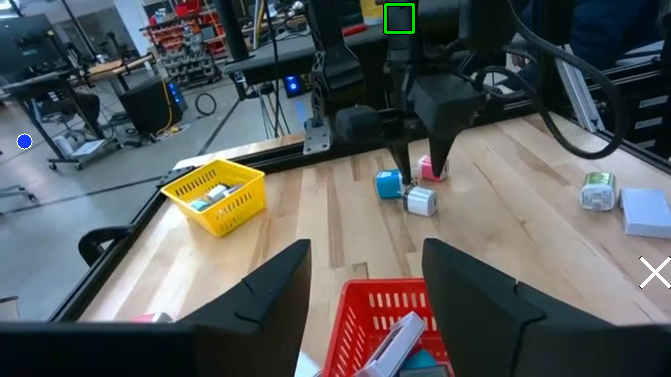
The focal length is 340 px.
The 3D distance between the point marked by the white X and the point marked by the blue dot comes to six hundred two centimetres.
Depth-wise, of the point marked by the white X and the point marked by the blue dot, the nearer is the point marked by the white X.
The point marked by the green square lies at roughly thirty-three centimetres from the camera.
